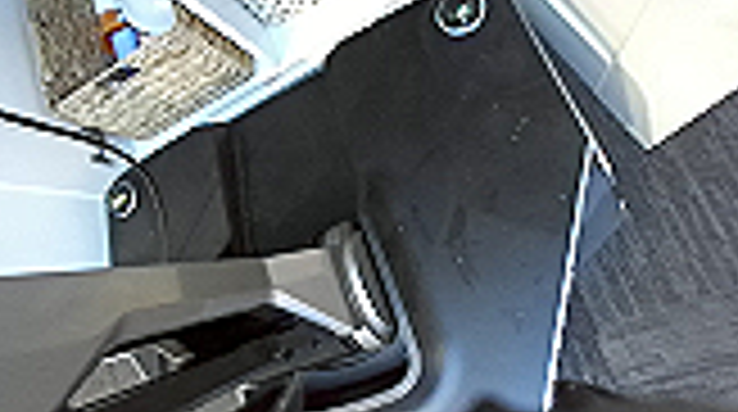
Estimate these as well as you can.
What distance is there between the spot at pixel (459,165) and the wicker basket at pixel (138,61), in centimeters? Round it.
53 cm.

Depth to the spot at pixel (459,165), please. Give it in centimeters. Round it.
42 cm.

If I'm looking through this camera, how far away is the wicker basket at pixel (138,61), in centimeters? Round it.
61 cm.

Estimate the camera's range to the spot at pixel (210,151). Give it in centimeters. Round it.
55 cm.

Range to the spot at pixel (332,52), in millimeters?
511 mm.

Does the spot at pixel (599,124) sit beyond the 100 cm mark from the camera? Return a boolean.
False

